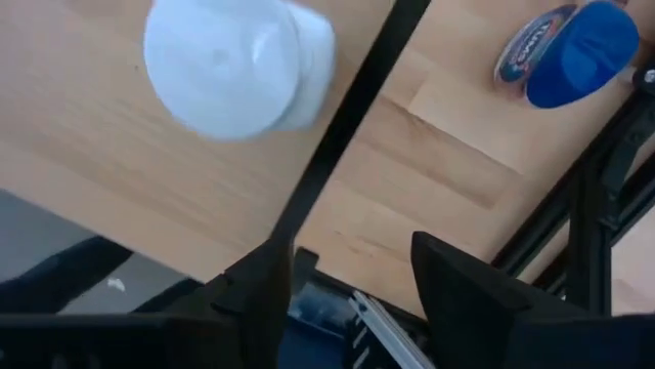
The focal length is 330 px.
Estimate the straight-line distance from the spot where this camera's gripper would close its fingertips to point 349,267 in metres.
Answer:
0.27

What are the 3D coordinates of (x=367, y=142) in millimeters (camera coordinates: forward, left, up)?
(315, -40, 42)

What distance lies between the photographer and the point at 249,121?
0.269 feet

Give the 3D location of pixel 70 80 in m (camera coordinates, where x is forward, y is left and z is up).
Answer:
(0.166, 0.130, 0.054)

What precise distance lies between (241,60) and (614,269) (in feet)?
1.43

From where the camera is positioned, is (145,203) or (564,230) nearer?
(145,203)

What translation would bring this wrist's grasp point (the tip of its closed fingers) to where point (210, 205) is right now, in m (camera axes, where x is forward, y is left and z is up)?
(0.075, 0.075, 0.008)

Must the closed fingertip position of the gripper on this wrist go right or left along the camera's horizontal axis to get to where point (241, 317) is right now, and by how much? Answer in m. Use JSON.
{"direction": "left", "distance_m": 0.026}

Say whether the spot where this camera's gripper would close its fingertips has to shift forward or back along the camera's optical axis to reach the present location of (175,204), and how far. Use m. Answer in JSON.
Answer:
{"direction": "forward", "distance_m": 0.077}

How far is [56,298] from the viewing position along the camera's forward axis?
2.350ft

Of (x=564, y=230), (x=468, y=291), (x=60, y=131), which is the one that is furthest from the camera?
(x=564, y=230)

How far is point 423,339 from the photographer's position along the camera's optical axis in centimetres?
36.5

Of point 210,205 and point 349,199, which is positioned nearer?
point 210,205

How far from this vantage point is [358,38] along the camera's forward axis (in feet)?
0.49

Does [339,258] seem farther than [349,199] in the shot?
Yes

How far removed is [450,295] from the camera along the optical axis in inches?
3.18

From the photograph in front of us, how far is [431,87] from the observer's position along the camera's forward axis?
295mm

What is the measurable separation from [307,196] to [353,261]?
0.24m

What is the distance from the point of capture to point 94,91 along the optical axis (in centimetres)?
16.8

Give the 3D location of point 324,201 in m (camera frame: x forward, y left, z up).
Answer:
(0.337, 0.001, -0.014)

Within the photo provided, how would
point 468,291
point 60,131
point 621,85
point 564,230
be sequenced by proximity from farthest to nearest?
point 564,230, point 621,85, point 60,131, point 468,291

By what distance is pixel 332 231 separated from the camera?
0.35 metres

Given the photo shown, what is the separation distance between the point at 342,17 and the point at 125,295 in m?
1.62

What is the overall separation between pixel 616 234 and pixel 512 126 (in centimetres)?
13.5

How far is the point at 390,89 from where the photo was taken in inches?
11.71

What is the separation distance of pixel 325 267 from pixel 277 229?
0.23 meters

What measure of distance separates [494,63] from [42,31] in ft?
1.03
